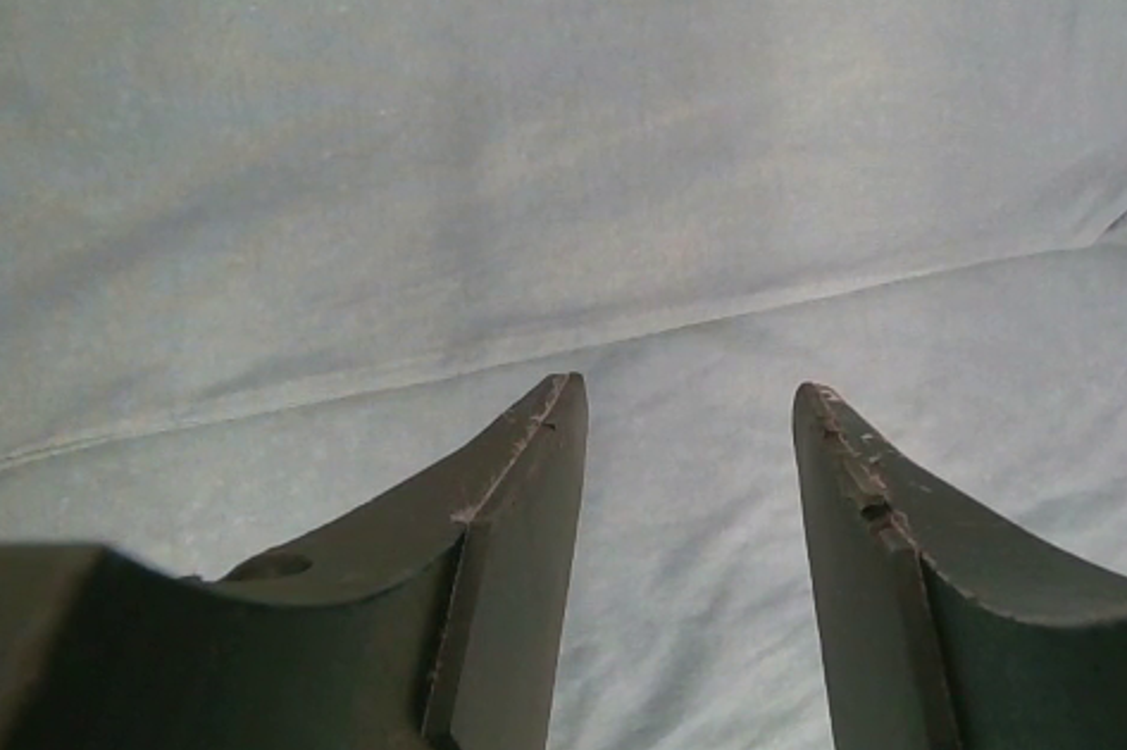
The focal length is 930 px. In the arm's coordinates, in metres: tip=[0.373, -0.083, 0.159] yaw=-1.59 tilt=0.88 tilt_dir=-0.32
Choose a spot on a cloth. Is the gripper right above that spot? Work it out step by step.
Cloth: at (287, 198)
Spot straight below the gripper: (530, 329)
Error right in the picture ≈ -0.069 m
Error up in the picture ≈ 0.038 m
Picture right, in the arm's axes = (cos(yaw), sin(yaw)) = (cos(-1.59), sin(-1.59)) = (-0.019, -1.000)
Picture up, in the arm's axes = (-sin(yaw), cos(yaw)) = (1.000, -0.019)
Move = error right × picture right + error up × picture up = -0.069 × (-0.019, -1.000) + 0.038 × (1.000, -0.019) = (0.039, 0.068) m
Target = tip + move = (0.373, -0.083) + (0.039, 0.068) = (0.412, -0.015) m
Distance to move = √(0.039² + 0.068²) = 0.078 m
Lined up (within 0.02 m)? 0.078 ≥ 0.02, so no
